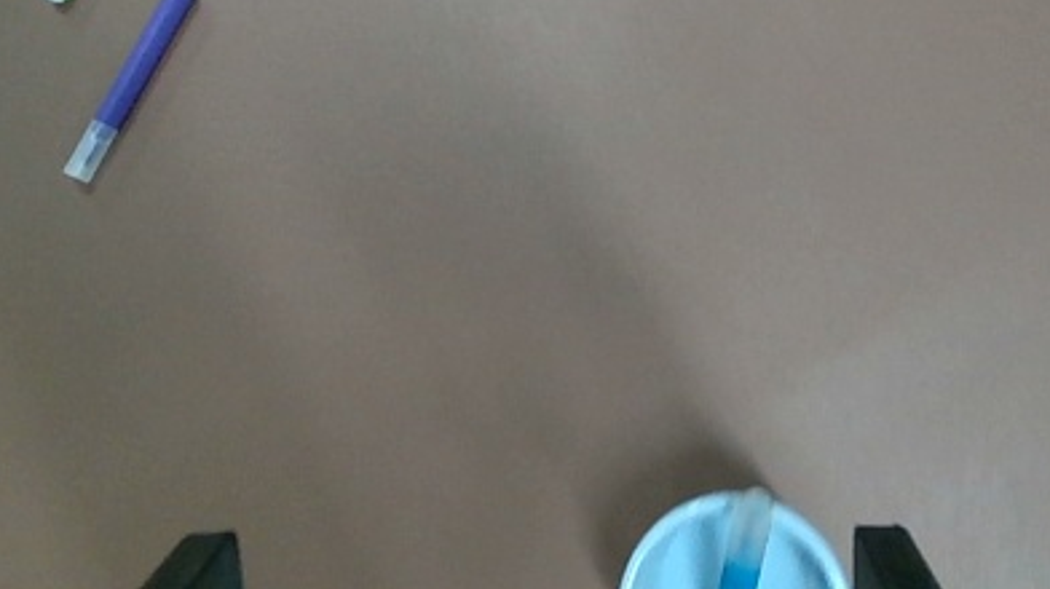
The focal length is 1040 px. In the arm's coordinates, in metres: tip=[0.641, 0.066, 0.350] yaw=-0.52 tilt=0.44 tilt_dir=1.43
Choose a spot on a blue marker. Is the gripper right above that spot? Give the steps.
Blue marker: at (751, 518)
Going straight down, the gripper lands at: (701, 502)
Error right in the image ≈ 0.020 m
Error up in the image ≈ -0.006 m
Image right, in the arm's axes = (cos(yaw), sin(yaw)) = (cos(-0.52), sin(-0.52)) = (0.868, -0.497)
Image up, in the arm's axes = (-sin(yaw), cos(yaw)) = (0.497, 0.868)
Move = error right * image right + error up * image up = 0.020 * (0.868, -0.497) + (-0.006) * (0.497, 0.868) = (0.014, -0.015) m
Goal = tip + move = (0.641, 0.066) + (0.014, -0.015) = (0.655, 0.051) m
Distance to move = sqrt(0.014^2 + (-0.015)^2) = 0.021 m
Lined up (within 0.02 m)? 0.021 >= 0.02, so no
